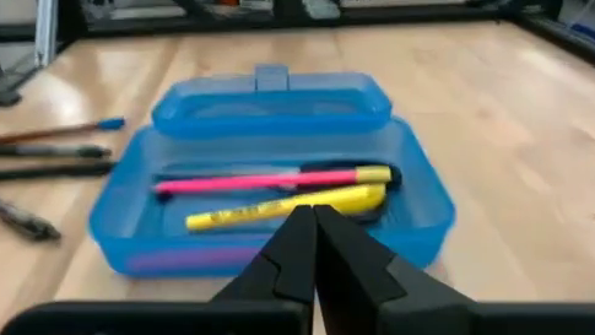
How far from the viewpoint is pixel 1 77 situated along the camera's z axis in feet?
1.62

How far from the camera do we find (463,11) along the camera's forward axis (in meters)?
0.66

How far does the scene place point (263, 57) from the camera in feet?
1.80

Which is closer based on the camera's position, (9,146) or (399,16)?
(9,146)

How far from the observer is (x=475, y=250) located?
0.26 meters

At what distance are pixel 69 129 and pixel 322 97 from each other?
26.0cm

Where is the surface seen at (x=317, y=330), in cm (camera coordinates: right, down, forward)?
(1.0, 8.6, 21.3)

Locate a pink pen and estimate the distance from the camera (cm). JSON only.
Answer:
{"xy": [260, 184], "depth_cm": 29.6}

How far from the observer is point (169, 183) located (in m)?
0.30

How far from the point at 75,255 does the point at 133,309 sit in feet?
0.86

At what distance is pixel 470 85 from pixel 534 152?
140mm

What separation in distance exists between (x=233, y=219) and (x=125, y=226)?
0.253 feet

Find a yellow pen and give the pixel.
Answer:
(284, 210)

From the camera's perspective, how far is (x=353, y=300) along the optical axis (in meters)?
0.07

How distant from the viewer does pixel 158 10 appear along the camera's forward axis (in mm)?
681

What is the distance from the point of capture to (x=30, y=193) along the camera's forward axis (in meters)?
0.31

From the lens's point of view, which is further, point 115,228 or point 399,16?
point 399,16

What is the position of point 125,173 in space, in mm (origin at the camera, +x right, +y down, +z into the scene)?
(-126, 5, 283)
